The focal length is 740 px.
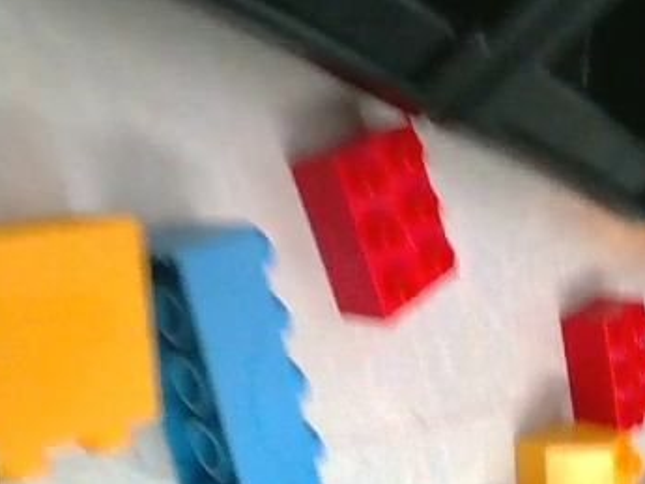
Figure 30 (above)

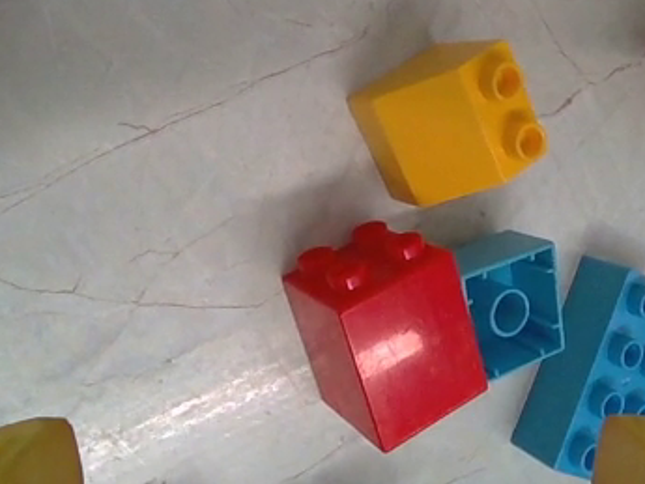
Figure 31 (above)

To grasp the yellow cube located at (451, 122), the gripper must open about 4.2 cm.
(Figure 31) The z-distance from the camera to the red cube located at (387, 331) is 16.4 cm.
